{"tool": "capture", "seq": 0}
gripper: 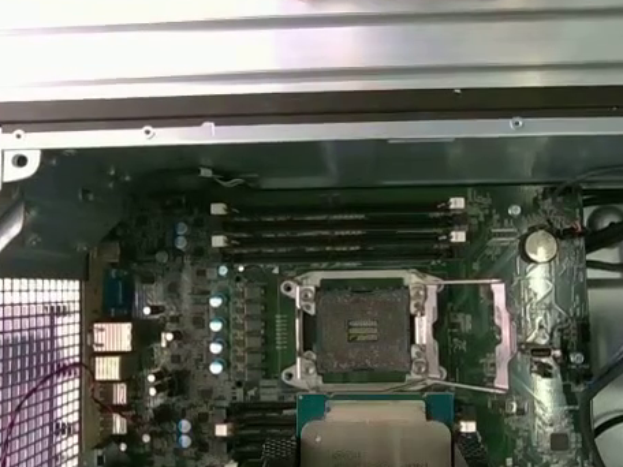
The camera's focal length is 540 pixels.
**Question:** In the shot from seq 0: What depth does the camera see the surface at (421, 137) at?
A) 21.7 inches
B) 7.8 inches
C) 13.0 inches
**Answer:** B) 7.8 inches

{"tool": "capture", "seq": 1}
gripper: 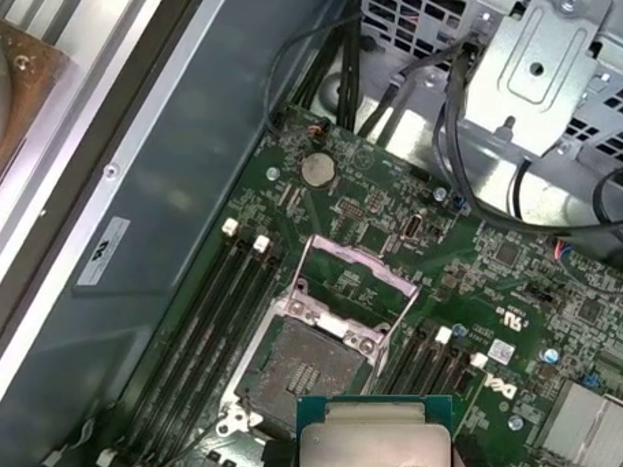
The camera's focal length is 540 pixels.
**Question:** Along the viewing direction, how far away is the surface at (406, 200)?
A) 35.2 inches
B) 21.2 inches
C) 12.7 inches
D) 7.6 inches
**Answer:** C) 12.7 inches

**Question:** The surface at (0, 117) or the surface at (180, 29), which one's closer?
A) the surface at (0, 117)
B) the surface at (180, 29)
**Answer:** B) the surface at (180, 29)

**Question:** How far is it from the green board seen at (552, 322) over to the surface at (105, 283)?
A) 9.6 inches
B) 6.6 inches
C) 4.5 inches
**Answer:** A) 9.6 inches

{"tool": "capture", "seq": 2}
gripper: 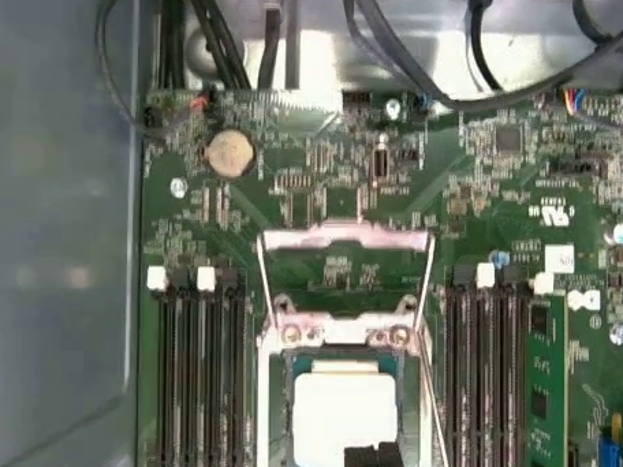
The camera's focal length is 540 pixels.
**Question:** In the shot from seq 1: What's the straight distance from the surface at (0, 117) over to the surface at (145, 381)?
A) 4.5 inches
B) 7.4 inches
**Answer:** B) 7.4 inches

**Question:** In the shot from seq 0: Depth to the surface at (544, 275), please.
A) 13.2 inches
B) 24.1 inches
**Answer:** A) 13.2 inches

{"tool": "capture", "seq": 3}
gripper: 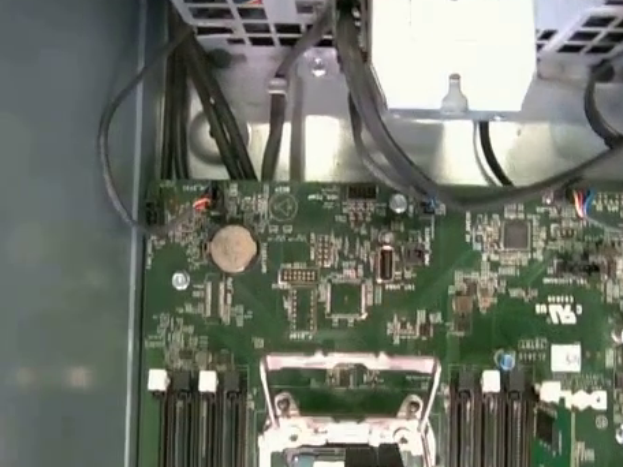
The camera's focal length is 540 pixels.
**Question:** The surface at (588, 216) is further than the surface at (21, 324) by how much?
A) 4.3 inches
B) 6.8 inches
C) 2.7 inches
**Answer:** C) 2.7 inches

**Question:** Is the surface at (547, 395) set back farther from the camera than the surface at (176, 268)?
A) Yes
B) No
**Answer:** B) No

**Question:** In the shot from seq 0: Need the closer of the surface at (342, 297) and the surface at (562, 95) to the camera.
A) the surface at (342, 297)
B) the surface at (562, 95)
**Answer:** B) the surface at (562, 95)

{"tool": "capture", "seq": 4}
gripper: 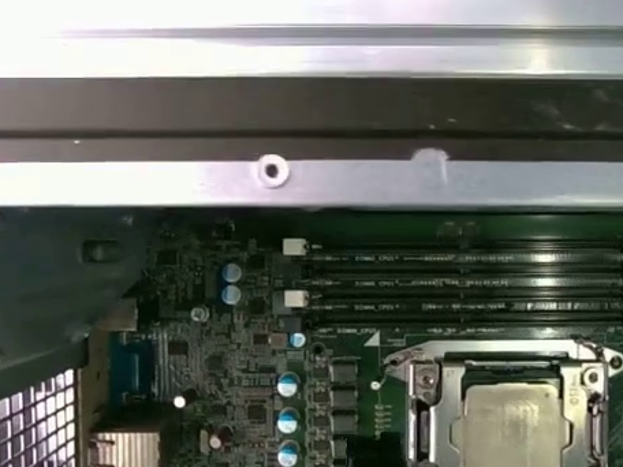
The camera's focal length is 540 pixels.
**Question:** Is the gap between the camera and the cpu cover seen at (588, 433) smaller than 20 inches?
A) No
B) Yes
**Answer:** B) Yes

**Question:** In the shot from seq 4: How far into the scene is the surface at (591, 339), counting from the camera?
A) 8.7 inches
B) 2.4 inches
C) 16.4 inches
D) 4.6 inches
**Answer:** A) 8.7 inches

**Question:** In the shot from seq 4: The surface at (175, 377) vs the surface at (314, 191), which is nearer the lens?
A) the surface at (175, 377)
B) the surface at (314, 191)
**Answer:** B) the surface at (314, 191)

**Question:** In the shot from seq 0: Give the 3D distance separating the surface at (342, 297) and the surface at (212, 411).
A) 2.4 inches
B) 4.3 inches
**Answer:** B) 4.3 inches

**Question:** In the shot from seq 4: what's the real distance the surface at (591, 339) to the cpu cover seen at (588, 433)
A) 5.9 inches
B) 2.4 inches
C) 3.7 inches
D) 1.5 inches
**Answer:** D) 1.5 inches

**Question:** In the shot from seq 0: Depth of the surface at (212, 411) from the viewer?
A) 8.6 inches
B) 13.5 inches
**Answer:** B) 13.5 inches

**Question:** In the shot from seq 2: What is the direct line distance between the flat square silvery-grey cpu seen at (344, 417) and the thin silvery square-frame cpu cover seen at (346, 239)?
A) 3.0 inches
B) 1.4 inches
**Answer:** A) 3.0 inches

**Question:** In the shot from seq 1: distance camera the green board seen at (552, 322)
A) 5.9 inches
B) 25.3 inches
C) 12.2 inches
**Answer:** C) 12.2 inches

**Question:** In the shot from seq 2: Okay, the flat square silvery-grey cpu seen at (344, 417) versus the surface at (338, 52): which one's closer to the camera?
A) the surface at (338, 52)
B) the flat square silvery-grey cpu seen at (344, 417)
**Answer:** B) the flat square silvery-grey cpu seen at (344, 417)

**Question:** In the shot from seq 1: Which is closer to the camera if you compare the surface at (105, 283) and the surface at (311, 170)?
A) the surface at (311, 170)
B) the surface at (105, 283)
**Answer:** B) the surface at (105, 283)

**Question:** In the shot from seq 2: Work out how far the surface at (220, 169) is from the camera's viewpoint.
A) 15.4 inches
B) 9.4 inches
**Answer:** B) 9.4 inches

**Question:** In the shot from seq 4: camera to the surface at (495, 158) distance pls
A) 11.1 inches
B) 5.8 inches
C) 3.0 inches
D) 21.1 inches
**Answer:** C) 3.0 inches

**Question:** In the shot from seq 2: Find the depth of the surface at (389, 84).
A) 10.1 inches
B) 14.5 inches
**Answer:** A) 10.1 inches

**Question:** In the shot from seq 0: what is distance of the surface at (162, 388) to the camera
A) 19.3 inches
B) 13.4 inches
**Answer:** B) 13.4 inches

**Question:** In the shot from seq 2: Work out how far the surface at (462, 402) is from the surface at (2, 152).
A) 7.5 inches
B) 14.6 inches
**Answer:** A) 7.5 inches

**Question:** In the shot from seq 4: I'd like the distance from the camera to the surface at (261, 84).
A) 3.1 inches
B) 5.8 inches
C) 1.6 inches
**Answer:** A) 3.1 inches

